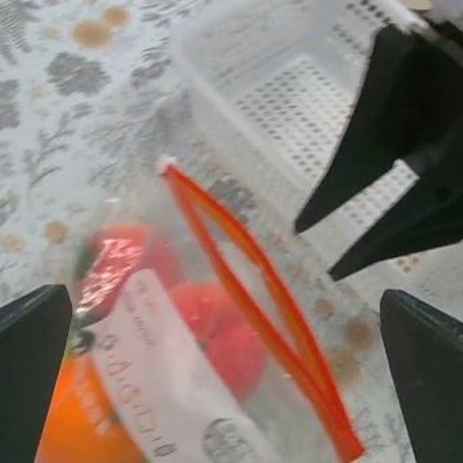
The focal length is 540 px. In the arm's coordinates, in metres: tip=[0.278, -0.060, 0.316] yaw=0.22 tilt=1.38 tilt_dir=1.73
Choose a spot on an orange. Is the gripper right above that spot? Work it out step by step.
Orange: at (89, 451)
Spot straight below the gripper: (158, 390)
Offset right in the image: about -0.027 m
Offset up in the image: about -0.021 m
Image right, in the arm's axes = (cos(yaw), sin(yaw)) = (cos(0.22), sin(0.22)) = (0.976, 0.218)
Image up, in the arm's axes = (-sin(yaw), cos(yaw)) = (-0.218, 0.976)
Move = offset right * image right + offset up * image up = -0.027 * (0.976, 0.218) + (-0.021) * (-0.218, 0.976) = (-0.022, -0.026) m
Target = tip + move = (0.278, -0.060) + (-0.022, -0.026) = (0.256, -0.086) m
Length of the move = sqrt((-0.022)^2 + (-0.026)^2) = 0.034 m
Lined up (within 0.02 m)? 0.034 >= 0.02, so no
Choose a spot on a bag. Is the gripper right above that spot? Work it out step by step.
Bag: at (198, 414)
Spot straight below the gripper: (158, 390)
Offset right in the image: about 0.017 m
Offset up in the image: about -0.012 m
Image right, in the arm's axes = (cos(yaw), sin(yaw)) = (cos(0.22), sin(0.22)) = (0.976, 0.218)
Image up, in the arm's axes = (-sin(yaw), cos(yaw)) = (-0.218, 0.976)
Move = offset right * image right + offset up * image up = 0.017 * (0.976, 0.218) + (-0.012) * (-0.218, 0.976) = (0.019, -0.008) m
Target = tip + move = (0.278, -0.060) + (0.019, -0.008) = (0.297, -0.068) m
Length of the move = sqrt(0.019^2 + (-0.008)^2) = 0.021 m
Lined up (within 0.02 m)? 0.021 >= 0.02, so no
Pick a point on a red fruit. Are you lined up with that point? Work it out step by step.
Red fruit: at (124, 249)
Spot straight below the gripper: (158, 390)
Offset right in the image: about -0.020 m
Offset up in the image: about 0.097 m
Image right, in the arm's axes = (cos(yaw), sin(yaw)) = (cos(0.22), sin(0.22)) = (0.976, 0.218)
Image up, in the arm's axes = (-sin(yaw), cos(yaw)) = (-0.218, 0.976)
Move = offset right * image right + offset up * image up = -0.020 * (0.976, 0.218) + 0.097 * (-0.218, 0.976) = (-0.041, 0.090) m
Target = tip + move = (0.278, -0.060) + (-0.041, 0.090) = (0.237, 0.030) m
Length of the move = sqrt((-0.041)^2 + 0.090^2) = 0.099 m
Lined up (within 0.02 m)? 0.099 >= 0.02, so no
